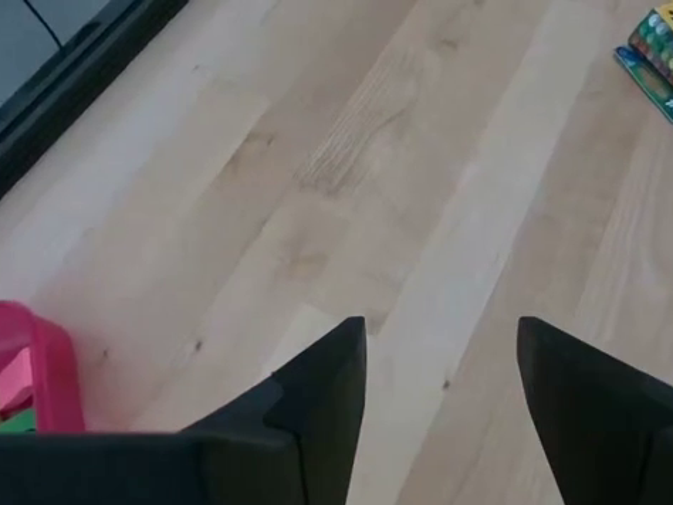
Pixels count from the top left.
Question: Is 'go right' good advice for getting the gripper to the green eraser near column 22, row 420, judging by the camera view?
Answer: no

Question: If you cut the picture in two and binned the half without the green eraser near column 22, row 420, which half, right or left, did you bin?
Answer: right

